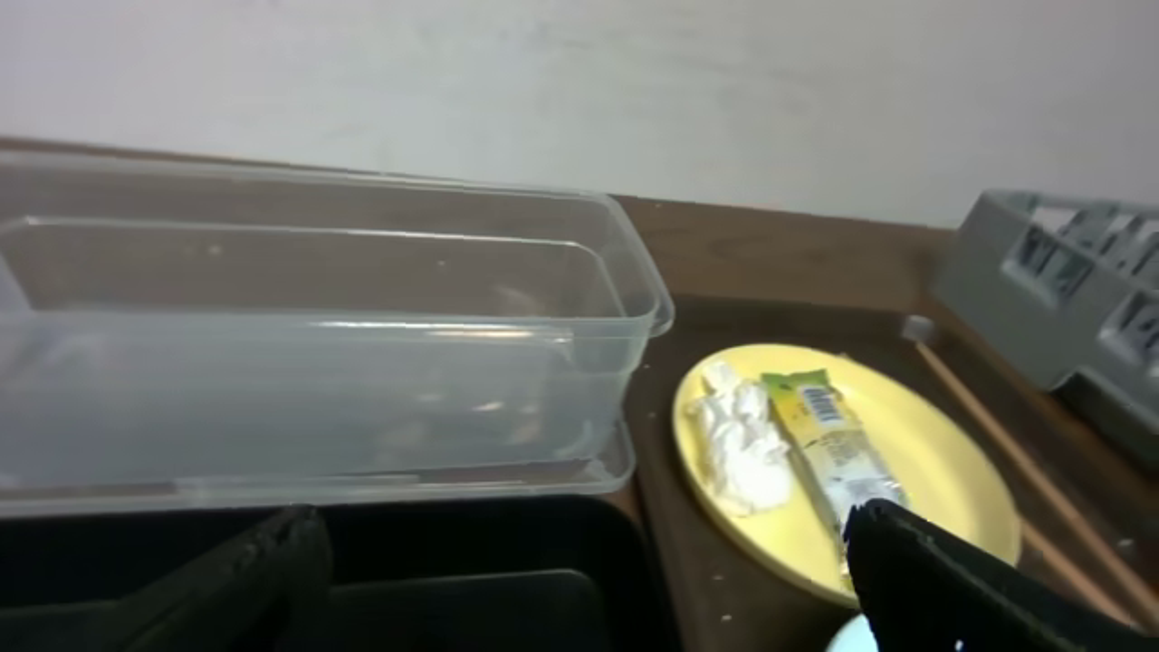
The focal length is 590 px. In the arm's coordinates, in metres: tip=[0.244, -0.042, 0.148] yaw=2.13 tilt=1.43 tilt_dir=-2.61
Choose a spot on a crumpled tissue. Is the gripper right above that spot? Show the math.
Crumpled tissue: at (734, 444)
Spot straight below the gripper: below the picture
Gap right in the picture ≈ 0.103 m
Gap up in the picture ≈ 0.157 m
Picture right, in the arm's axes = (cos(yaw), sin(yaw)) = (cos(2.13), sin(2.13)) = (-0.531, 0.848)
Picture up, in the arm's axes = (-sin(yaw), cos(yaw)) = (-0.848, -0.531)
Move = gap right × picture right + gap up × picture up = 0.103 × (-0.531, 0.848) + 0.157 × (-0.848, -0.531) = (-0.188, 0.004) m
New position = tip + move = (0.244, -0.042) + (-0.188, 0.004) = (0.056, -0.038) m
Length of the move = √((-0.188)² + 0.004²) = 0.188 m
Lined up (within 0.02 m)? 0.188 ≥ 0.02, so no
